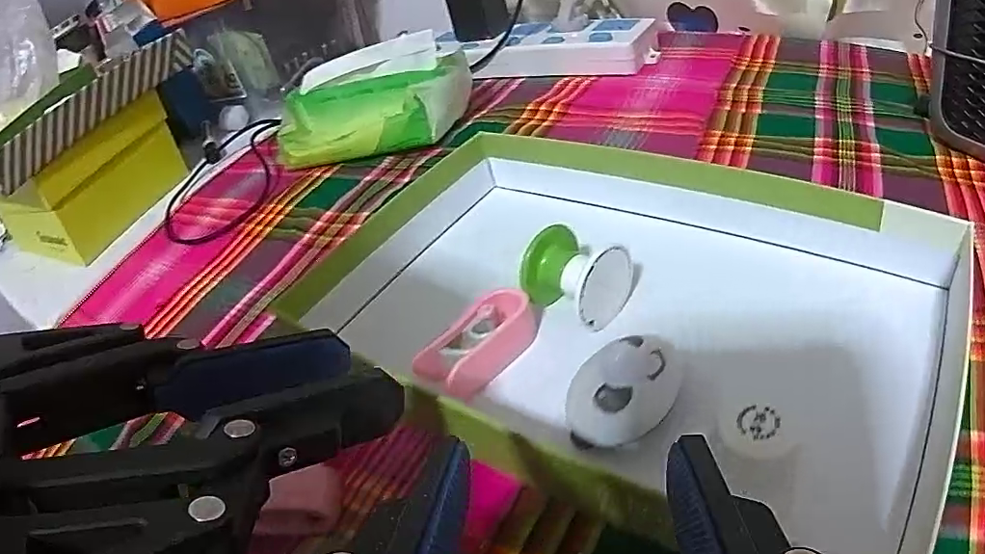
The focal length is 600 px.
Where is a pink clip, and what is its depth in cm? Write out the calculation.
Position in the image: (499, 324)
Endpoints: (458, 320), (502, 369)
Size in pixels = sqrt((502 - 458)**2 + (369 - 320)**2) = 66 px
True size ~ 2.5 cm
Depth = focal length * true size / size in pixels = 600 * 2.5 / 66 = 22.7 cm
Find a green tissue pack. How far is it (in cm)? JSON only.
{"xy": [386, 98], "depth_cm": 37.6}
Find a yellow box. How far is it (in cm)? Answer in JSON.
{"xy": [114, 171], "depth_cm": 39.6}
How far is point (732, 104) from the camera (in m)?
0.364
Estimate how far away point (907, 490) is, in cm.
15.3
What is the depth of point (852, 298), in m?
0.215
